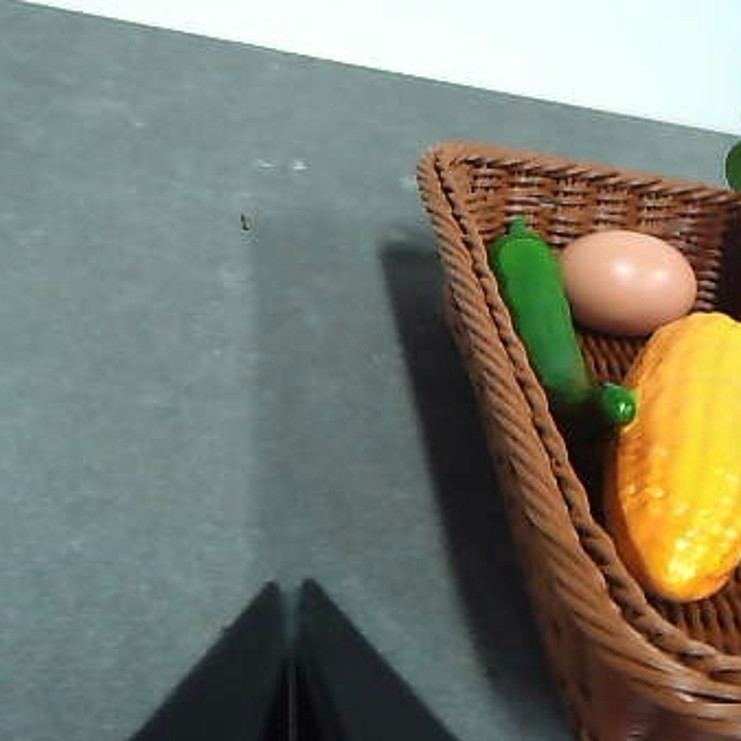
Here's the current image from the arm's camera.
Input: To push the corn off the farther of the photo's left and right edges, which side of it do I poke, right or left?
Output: Right.
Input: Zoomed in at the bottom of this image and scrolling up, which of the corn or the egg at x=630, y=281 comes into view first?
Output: The corn.
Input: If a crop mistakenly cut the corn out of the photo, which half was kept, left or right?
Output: Left.
